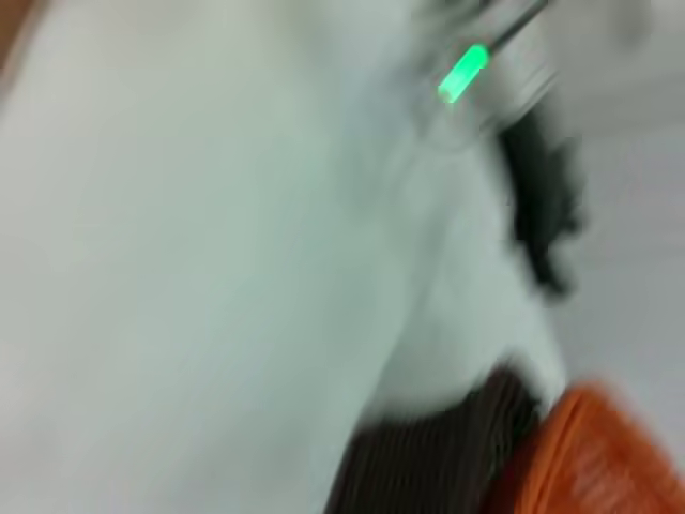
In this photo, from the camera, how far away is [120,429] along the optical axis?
10.32 inches

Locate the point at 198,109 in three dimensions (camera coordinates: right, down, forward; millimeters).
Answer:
(-72, -71, 309)

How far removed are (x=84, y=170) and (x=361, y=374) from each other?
207 millimetres

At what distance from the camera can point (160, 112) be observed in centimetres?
29.1

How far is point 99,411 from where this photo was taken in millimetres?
255

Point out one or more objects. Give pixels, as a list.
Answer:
- orange basket (605, 460)
- brown basket (450, 456)

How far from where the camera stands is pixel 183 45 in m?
0.305

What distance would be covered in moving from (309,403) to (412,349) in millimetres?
112

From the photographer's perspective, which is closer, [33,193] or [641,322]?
[33,193]

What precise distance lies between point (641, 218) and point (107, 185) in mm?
637

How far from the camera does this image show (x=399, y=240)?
44.9 cm

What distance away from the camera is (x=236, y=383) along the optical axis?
0.315 meters

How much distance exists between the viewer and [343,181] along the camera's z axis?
40.0cm

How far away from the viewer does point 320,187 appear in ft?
1.251

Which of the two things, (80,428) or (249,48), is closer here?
(80,428)

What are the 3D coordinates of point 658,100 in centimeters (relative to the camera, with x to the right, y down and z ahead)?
(34.4, -17.6, 72.9)

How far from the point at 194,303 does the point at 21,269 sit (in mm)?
80
